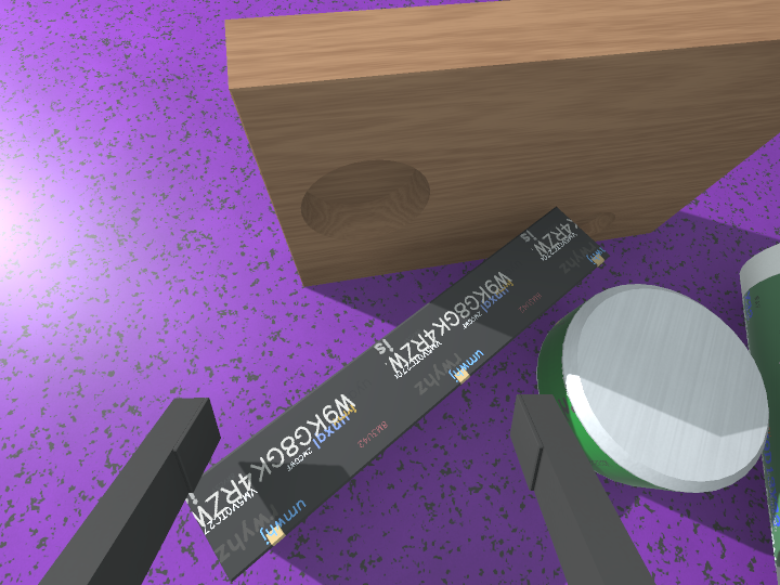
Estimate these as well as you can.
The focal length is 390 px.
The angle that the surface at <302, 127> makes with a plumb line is 0°.
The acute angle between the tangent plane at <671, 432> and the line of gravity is 90°.
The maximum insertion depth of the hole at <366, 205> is 19mm.
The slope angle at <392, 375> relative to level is 0°.
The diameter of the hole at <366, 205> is 49mm.
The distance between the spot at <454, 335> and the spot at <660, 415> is 86mm.
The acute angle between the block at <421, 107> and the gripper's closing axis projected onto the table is 11°.
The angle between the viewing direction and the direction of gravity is 23°.
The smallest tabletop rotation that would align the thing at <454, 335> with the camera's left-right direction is 39°.
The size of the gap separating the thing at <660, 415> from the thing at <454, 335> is 8mm.
